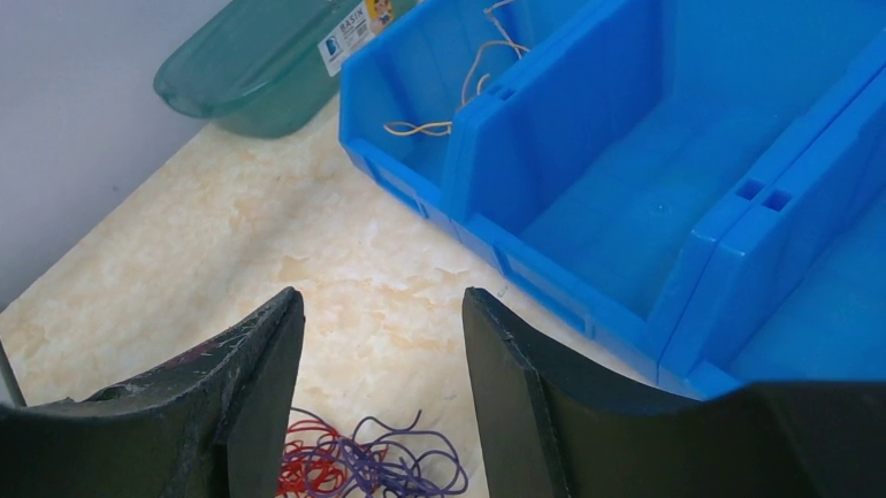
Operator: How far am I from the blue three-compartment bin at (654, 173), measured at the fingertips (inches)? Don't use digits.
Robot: eleven inches
